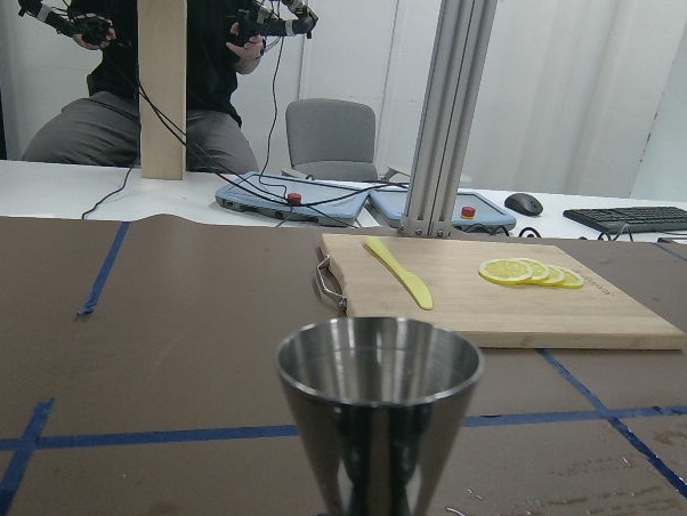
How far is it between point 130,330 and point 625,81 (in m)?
2.52

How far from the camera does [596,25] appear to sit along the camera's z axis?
8.082ft

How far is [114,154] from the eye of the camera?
1.41 meters

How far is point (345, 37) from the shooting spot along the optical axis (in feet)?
8.07

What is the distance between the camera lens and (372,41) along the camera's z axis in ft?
8.20

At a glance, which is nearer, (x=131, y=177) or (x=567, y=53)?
(x=131, y=177)

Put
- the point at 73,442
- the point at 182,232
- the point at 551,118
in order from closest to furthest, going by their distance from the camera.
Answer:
the point at 73,442 → the point at 182,232 → the point at 551,118

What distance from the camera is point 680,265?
77.6 cm

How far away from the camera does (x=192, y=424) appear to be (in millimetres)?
343

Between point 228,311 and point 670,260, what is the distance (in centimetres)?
66.7

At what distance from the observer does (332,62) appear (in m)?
2.49

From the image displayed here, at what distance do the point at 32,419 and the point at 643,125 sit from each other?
99.82 inches

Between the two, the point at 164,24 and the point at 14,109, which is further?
the point at 14,109

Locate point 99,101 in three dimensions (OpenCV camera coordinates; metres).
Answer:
(-0.676, -0.436, 1.463)

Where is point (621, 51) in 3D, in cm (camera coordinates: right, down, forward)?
(122.6, -90.9, 235.8)

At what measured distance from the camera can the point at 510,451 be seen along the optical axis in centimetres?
35.7

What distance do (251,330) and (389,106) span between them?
234.7 centimetres

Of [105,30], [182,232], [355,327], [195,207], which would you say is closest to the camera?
[355,327]

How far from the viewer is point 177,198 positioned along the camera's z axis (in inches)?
44.39

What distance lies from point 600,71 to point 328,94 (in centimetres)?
126.2

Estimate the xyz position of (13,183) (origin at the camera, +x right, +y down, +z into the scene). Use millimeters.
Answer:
(-684, -155, 1086)

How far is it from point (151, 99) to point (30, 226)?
0.65 metres
